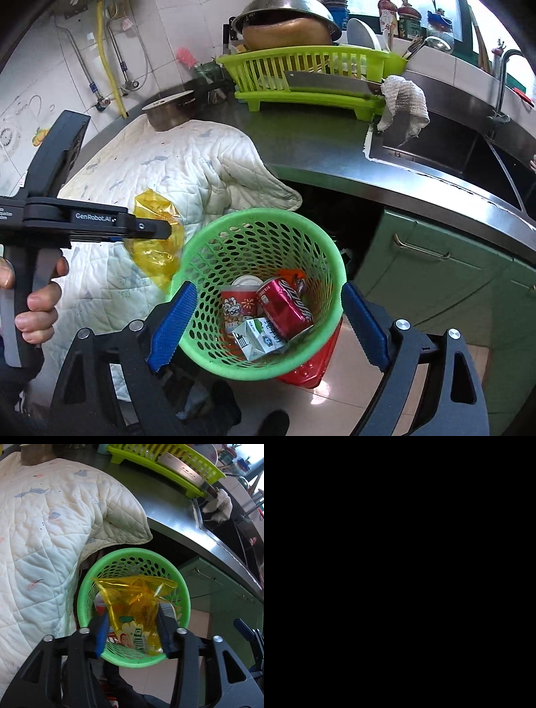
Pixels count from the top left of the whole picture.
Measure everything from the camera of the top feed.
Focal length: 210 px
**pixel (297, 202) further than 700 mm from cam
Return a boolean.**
false

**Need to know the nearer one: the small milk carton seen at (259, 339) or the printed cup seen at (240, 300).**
The small milk carton is nearer.

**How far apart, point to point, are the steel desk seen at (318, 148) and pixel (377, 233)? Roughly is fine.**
I get 187 mm.

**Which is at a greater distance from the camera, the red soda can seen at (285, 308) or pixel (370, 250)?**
I'd go with pixel (370, 250).

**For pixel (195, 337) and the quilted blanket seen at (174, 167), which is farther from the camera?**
The quilted blanket seen at (174, 167) lies farther out.

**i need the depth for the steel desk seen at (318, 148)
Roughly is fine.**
Estimated at 343 mm.

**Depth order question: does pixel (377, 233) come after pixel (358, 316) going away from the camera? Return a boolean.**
true

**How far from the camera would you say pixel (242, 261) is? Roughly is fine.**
435 mm or so.

